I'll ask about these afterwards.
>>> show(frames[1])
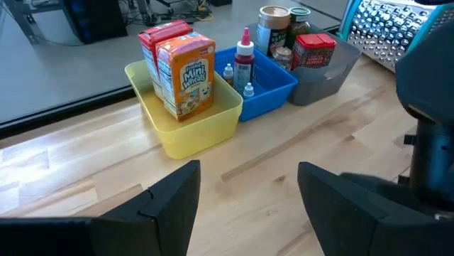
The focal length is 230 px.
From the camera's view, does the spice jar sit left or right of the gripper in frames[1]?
Right.
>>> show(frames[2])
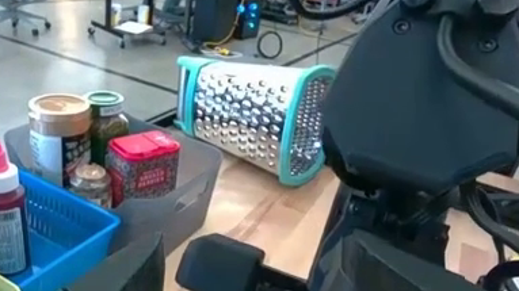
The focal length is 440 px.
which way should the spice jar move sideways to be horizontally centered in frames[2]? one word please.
Right.
